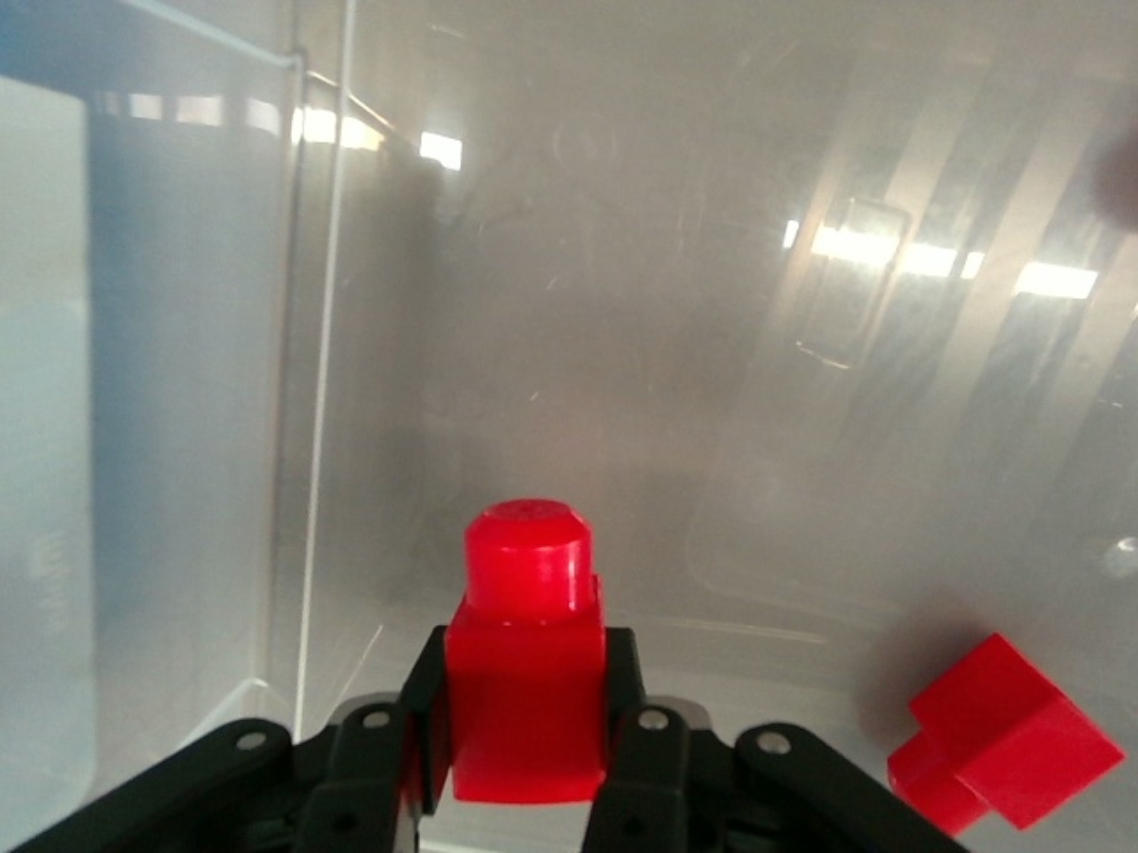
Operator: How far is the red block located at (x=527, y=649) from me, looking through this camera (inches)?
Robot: About 5.3 inches.
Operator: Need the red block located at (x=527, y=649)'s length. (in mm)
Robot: My estimate is 62 millimetres.
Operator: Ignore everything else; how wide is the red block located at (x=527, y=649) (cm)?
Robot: Roughly 3.2 centimetres.
